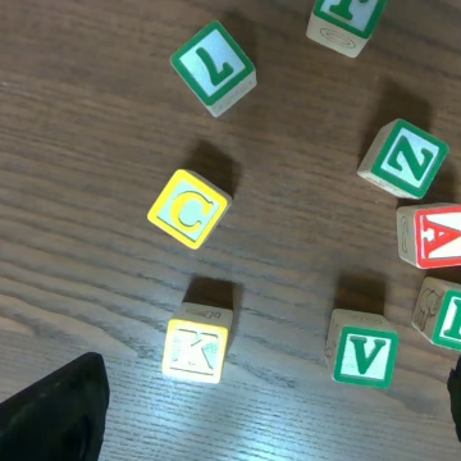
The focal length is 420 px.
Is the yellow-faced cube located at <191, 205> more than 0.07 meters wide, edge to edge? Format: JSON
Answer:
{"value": false}
